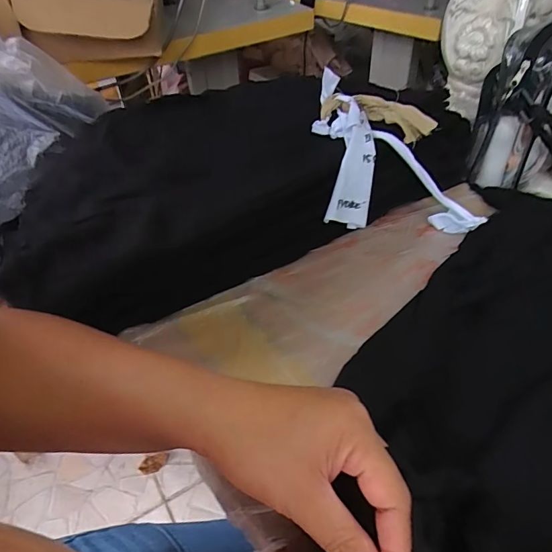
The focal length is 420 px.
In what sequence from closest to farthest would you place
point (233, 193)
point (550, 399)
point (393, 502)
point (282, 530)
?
point (393, 502)
point (282, 530)
point (550, 399)
point (233, 193)

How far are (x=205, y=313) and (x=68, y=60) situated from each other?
0.53 m

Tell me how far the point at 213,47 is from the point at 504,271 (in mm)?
651

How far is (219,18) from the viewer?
2.778 ft

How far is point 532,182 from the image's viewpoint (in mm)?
598

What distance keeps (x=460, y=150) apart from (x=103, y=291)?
17.68 inches

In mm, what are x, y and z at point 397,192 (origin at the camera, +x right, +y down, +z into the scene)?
(149, -103, 511)

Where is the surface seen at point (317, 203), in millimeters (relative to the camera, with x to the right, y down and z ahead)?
(47, -82, 470)

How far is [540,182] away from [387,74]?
0.56 metres

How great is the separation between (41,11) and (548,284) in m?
0.76

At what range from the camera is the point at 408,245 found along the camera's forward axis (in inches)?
19.57

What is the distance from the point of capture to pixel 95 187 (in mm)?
446

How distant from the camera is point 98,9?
0.59m

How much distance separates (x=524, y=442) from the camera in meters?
0.30

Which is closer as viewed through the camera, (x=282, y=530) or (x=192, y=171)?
(x=282, y=530)

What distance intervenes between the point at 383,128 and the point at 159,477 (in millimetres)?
864

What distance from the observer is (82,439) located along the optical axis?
248 millimetres

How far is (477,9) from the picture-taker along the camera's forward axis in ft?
1.80

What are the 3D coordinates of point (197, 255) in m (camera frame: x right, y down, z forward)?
(-0.075, -0.020, 0.403)

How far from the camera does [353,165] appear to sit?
1.599ft

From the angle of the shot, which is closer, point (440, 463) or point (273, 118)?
point (440, 463)

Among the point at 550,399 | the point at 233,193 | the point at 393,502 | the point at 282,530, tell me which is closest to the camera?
the point at 393,502

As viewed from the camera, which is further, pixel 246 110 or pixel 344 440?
pixel 246 110
